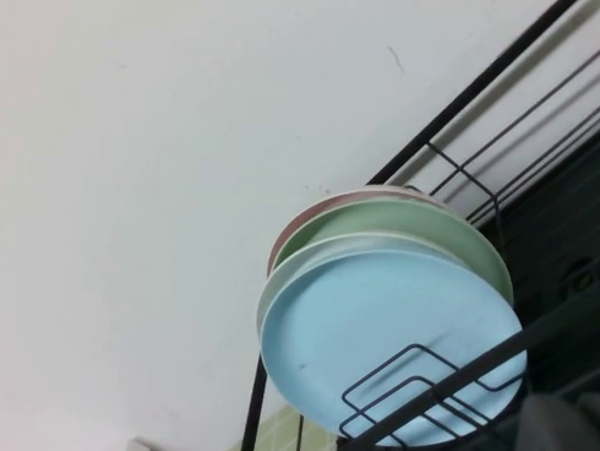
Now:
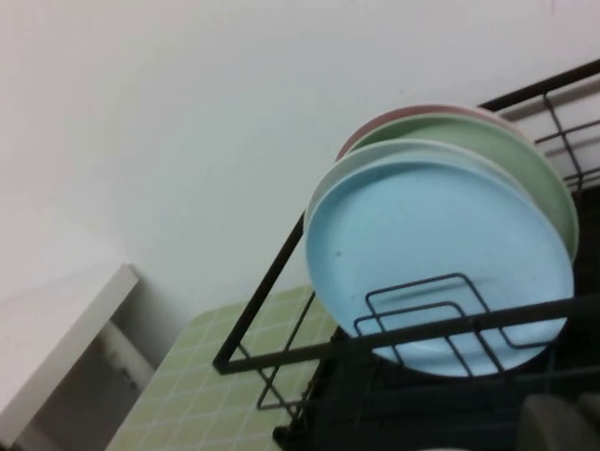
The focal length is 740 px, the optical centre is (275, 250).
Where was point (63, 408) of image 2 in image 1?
out of view
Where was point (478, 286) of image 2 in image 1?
[434, 348]
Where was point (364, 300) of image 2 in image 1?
[343, 401]
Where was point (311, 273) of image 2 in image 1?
[284, 394]
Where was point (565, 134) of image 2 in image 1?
[462, 168]
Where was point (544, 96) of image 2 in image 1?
[428, 144]
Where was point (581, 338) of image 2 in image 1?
[551, 356]
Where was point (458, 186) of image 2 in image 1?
[376, 267]
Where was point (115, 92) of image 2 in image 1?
[54, 290]
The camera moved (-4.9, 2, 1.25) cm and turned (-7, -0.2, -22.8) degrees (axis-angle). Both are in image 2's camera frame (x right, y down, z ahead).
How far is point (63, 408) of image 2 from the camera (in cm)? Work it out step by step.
Same point in image 1: out of view, so can't triangulate
Depth ≈ 130.0 cm
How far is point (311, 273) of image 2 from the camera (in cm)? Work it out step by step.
Same point in image 1: (284, 394)
Lens distortion: small
Without the rotation = (284, 394) rotated by (7, 0.2, 22.8) degrees = (248, 297)
Parallax in x = 248 - 311 = -63 px
Pixels from centre = 248 - 275 = -27 px
Depth = (focal length × move right - pixels from centre × move ahead) / parallax = (740 × (-4.9) - (-27) × 1.25) / (-63) = (-3626 - (-33.75)) / (-63) = -3592.25 / (-63) = 57.0 cm
